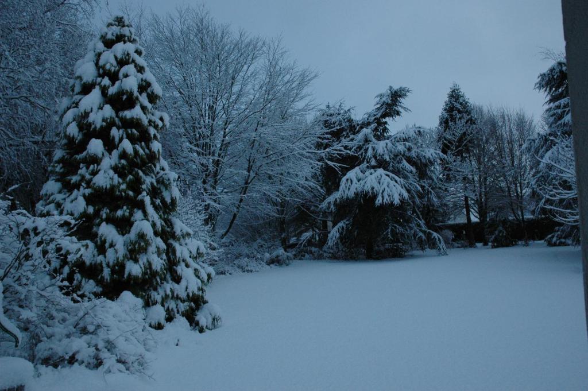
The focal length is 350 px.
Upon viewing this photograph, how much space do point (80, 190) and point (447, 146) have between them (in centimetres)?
2167

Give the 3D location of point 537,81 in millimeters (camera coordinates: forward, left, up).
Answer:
(13242, -9281, 4339)

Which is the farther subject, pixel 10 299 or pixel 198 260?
pixel 198 260

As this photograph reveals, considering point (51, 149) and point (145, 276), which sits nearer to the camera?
point (145, 276)

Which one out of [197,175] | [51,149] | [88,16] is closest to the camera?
[88,16]

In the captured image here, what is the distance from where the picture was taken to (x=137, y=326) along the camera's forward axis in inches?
136

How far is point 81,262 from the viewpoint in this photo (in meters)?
4.50

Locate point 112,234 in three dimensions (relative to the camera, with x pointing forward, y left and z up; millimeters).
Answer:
(4629, 2417, -521)

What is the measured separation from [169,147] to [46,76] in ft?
15.7

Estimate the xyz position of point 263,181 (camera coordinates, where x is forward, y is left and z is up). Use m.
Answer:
(12.61, 1.10, 0.52)

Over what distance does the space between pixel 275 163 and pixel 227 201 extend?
2.20m

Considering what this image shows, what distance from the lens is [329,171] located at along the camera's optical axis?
648 inches

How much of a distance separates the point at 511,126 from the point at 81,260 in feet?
81.5

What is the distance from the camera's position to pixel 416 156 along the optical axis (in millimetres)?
15336

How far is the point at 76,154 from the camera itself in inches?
202

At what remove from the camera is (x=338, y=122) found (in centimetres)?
1645

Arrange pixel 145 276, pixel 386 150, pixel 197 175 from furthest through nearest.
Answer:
pixel 386 150
pixel 197 175
pixel 145 276

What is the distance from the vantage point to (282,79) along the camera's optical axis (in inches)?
480

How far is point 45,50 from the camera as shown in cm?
546

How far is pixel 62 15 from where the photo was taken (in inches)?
251

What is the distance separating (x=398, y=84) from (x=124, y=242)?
14468 mm

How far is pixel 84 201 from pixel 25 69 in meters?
2.20
